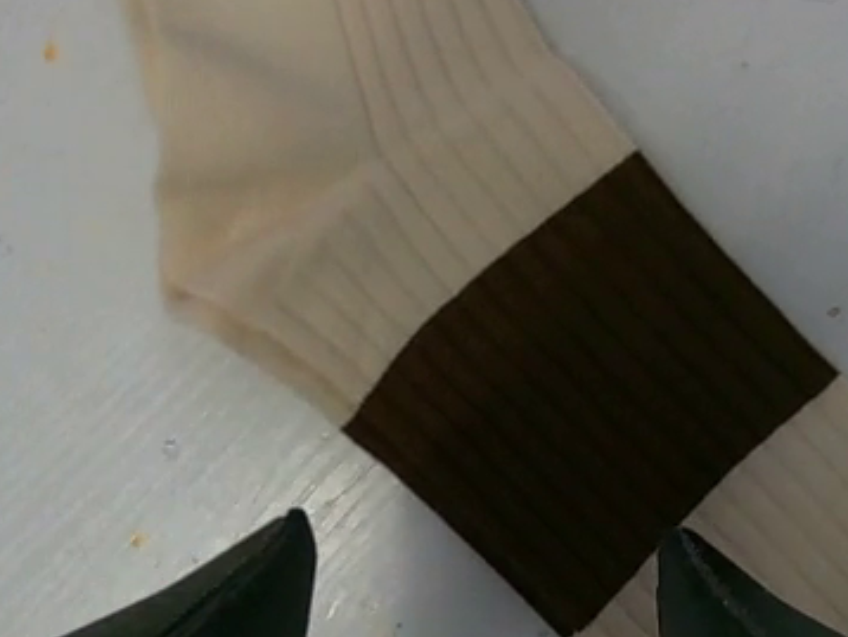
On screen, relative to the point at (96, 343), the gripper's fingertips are lower.
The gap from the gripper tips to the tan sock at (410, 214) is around 8.5 centimetres.
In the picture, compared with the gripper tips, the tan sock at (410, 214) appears higher.
